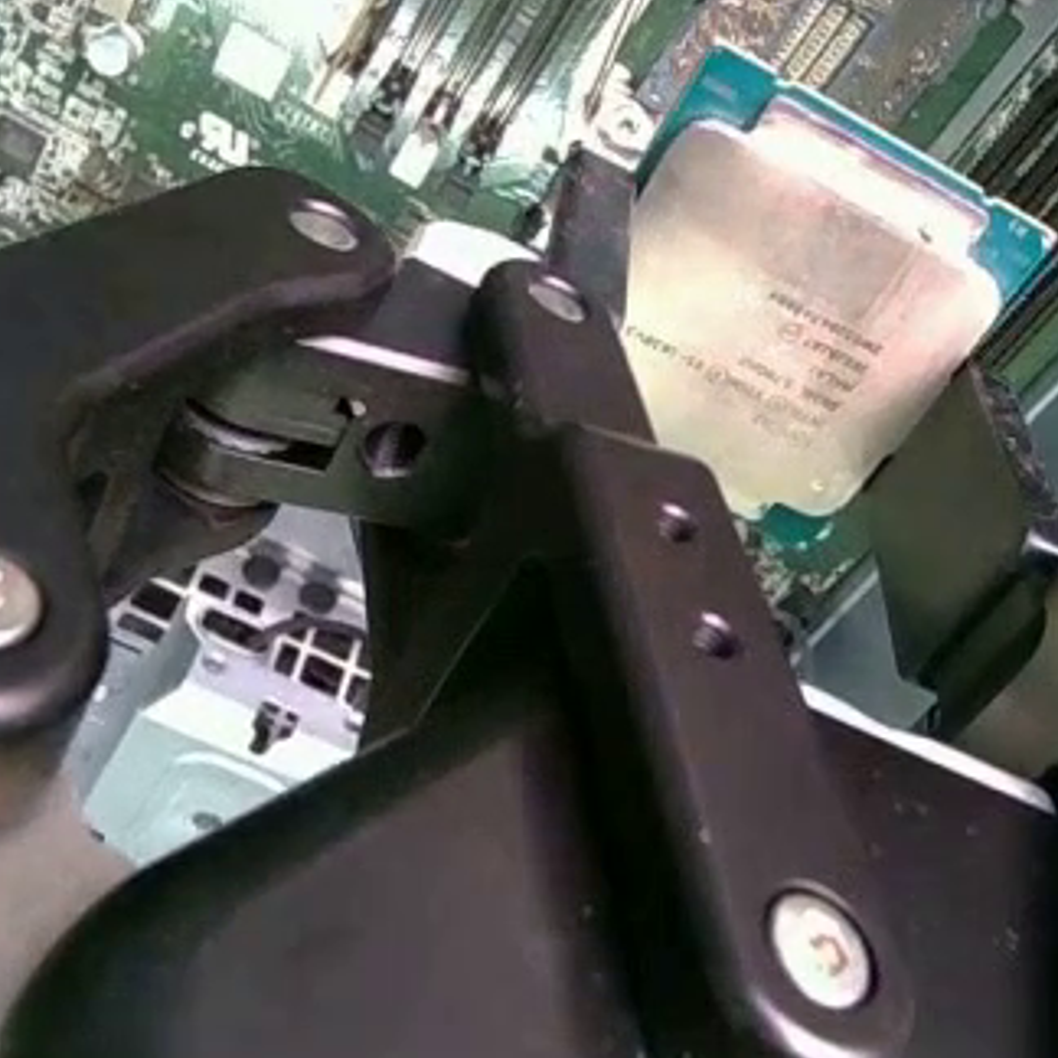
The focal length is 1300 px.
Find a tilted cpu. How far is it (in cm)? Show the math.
Position in the image: (840, 279)
Edge pixels: (630, 211), (939, 394)
Apparent size = √((939 - 630)² + (394 - 211)²) = 359 px
Actual size ≈ 4.3 cm
Depth = focal length · actual size / apparent size = 1300 · 4.3 / 359 = 15.6 cm
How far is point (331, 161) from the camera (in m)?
0.280
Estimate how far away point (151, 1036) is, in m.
0.053
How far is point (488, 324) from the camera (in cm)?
11.1
